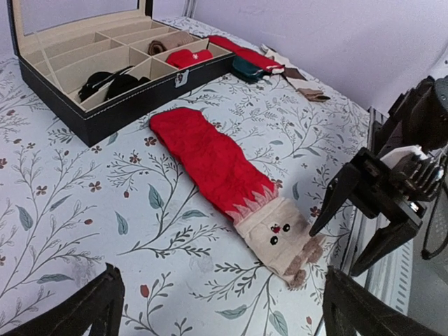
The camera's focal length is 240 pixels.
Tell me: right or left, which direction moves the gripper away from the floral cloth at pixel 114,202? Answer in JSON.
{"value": "right"}
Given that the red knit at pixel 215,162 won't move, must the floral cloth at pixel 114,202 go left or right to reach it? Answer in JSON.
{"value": "right"}
